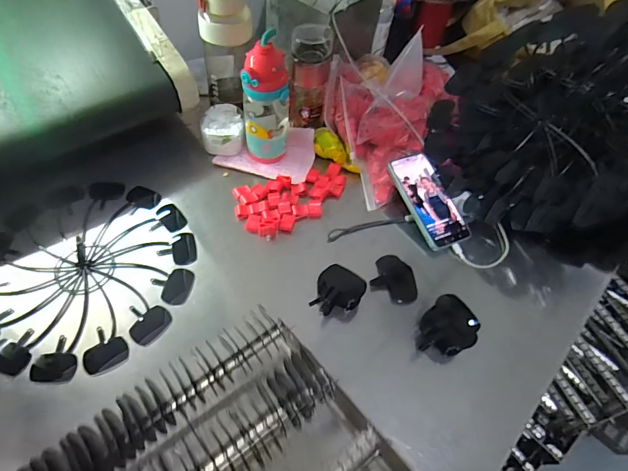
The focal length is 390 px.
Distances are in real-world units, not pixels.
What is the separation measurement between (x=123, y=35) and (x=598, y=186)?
77.6 cm

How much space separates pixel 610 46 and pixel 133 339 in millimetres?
818

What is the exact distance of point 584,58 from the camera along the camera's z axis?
65.4cm

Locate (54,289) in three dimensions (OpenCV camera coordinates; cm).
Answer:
(-38.4, 8.0, 54.5)

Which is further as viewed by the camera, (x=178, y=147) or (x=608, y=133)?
(x=178, y=147)

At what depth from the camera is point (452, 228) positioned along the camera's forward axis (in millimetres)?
652

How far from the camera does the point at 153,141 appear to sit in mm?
727

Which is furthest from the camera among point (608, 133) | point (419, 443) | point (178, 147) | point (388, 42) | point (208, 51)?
point (388, 42)

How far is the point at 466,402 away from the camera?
50.9 centimetres

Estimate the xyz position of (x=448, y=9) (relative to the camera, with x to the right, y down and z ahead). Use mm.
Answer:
(285, -487, 881)

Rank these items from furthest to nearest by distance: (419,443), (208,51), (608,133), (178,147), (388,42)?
1. (388,42)
2. (178,147)
3. (208,51)
4. (608,133)
5. (419,443)

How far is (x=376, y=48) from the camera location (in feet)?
2.644

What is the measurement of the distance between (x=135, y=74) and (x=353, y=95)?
37.4 centimetres

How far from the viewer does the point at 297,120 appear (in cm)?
72.8

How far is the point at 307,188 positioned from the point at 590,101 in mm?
416

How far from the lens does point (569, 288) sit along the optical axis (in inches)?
24.86

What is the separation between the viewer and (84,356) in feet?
1.629

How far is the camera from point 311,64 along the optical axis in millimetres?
643

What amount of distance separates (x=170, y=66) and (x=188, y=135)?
0.162 meters

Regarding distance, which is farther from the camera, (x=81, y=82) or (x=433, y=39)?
(x=433, y=39)

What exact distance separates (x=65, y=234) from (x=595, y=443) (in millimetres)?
1549

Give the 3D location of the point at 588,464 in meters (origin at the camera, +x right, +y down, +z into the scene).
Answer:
(0.829, 0.699, 1.294)

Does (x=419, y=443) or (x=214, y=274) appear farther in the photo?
(x=214, y=274)
